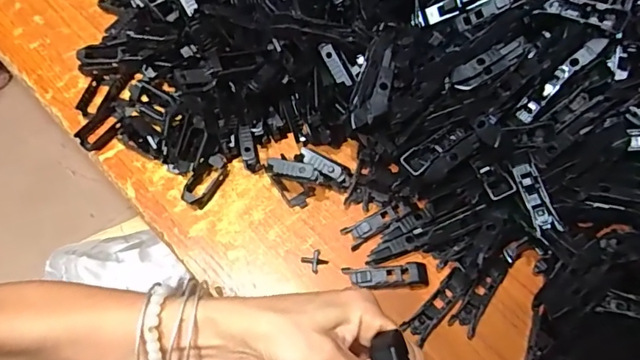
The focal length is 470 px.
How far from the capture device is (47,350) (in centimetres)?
29.3

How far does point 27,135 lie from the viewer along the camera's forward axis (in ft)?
3.585

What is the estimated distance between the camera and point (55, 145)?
1081 mm

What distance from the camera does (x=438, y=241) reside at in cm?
38.2

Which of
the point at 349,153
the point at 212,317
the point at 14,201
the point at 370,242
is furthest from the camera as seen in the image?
the point at 14,201

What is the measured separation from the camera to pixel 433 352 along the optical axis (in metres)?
0.365

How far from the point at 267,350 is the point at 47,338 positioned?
13.8 centimetres

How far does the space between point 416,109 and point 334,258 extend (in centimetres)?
13.9

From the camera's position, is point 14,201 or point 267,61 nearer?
point 267,61

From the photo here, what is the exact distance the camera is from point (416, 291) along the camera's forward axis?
386mm

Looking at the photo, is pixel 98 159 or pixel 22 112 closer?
pixel 98 159

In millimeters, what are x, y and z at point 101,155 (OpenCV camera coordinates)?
(-200, -22, 432)

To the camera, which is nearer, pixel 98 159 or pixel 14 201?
pixel 98 159

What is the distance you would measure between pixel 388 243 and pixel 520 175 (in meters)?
0.117

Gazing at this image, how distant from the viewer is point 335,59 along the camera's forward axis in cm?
41.2

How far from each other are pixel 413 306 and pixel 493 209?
100 mm

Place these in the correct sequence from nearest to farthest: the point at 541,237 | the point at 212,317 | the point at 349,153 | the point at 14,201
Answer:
the point at 212,317 → the point at 541,237 → the point at 349,153 → the point at 14,201

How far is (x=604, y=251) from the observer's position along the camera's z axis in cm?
35.5

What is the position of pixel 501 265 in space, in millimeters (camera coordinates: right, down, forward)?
(149, 70, 390)

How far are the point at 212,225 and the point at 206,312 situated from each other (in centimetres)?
12.8

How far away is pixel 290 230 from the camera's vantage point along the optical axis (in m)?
0.407

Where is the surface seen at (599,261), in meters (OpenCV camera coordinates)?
(0.207, 0.060, 0.351)

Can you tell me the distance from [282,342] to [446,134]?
0.212 meters
